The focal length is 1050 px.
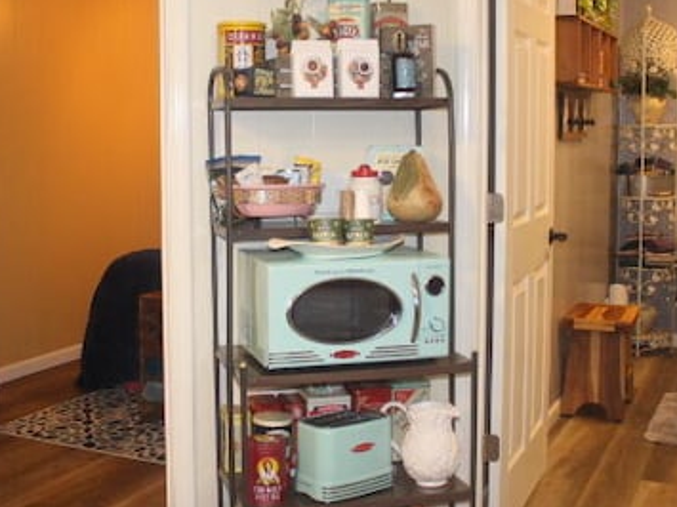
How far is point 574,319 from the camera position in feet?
16.0

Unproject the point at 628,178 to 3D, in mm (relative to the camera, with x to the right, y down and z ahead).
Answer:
(1726, -453, 6394)

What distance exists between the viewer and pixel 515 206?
3336mm

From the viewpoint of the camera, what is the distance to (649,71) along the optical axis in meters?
6.08

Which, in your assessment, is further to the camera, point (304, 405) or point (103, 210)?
point (103, 210)

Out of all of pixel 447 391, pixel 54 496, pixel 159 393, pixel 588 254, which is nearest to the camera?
pixel 447 391

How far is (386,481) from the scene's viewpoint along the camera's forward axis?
269 centimetres

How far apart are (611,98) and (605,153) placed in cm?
35

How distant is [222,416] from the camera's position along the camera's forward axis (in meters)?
2.93

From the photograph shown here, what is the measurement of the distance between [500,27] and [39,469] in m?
2.43

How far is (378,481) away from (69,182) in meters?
3.89

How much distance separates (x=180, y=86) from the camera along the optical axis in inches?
111

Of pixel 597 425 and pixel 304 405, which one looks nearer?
pixel 304 405

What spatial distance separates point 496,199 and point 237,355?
95cm

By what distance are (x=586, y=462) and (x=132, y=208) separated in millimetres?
3560

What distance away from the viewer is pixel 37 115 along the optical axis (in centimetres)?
571

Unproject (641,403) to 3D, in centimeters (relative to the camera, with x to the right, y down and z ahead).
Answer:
(146, 72, 521)

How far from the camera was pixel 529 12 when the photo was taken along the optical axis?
3.42 meters

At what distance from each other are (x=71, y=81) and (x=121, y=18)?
666 mm

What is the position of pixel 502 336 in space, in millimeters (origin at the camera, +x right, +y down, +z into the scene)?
(497, 252, 3254)

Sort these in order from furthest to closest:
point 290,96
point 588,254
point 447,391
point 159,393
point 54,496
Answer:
point 588,254 → point 159,393 → point 54,496 → point 447,391 → point 290,96

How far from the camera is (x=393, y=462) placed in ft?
9.27

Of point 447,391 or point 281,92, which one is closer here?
point 281,92
